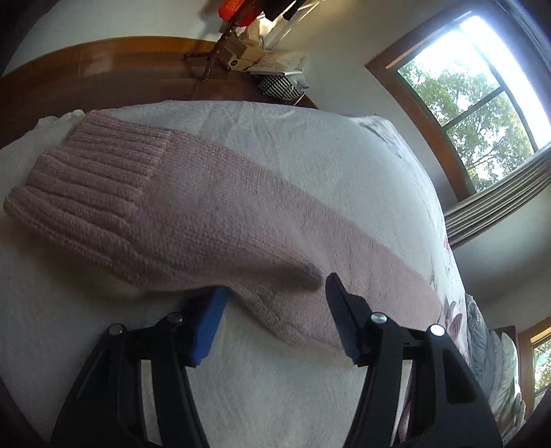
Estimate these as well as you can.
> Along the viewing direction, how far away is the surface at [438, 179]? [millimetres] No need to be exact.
1383
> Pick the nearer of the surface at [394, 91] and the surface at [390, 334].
surface at [390, 334]
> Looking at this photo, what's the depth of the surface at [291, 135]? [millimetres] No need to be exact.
210
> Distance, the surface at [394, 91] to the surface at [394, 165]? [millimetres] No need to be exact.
1530
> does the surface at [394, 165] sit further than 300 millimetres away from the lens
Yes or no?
Yes
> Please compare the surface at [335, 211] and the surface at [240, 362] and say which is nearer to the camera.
surface at [240, 362]
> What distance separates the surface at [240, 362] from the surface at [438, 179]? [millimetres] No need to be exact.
1954
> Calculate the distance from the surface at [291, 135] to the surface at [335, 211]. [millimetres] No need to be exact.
93
